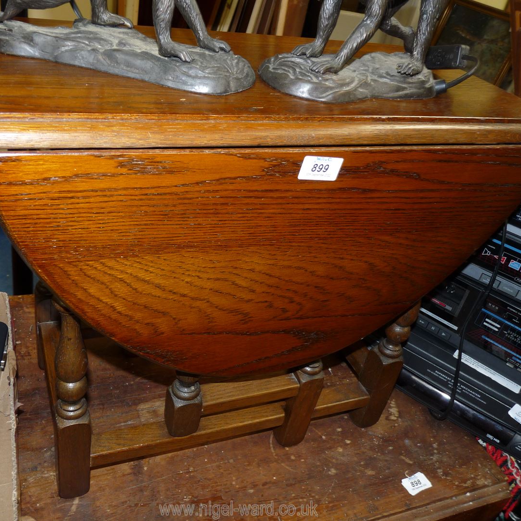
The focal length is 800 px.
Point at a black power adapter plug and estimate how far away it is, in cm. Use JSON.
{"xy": [450, 62], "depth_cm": 97.9}
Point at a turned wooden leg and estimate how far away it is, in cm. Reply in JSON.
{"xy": [71, 408], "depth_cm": 94.2}
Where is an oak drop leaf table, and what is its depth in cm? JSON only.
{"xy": [233, 233], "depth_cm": 83.0}
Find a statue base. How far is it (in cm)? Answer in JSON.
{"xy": [123, 55], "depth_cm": 85.4}
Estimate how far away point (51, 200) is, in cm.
74.5
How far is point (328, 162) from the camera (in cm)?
82.1
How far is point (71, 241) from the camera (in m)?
0.77
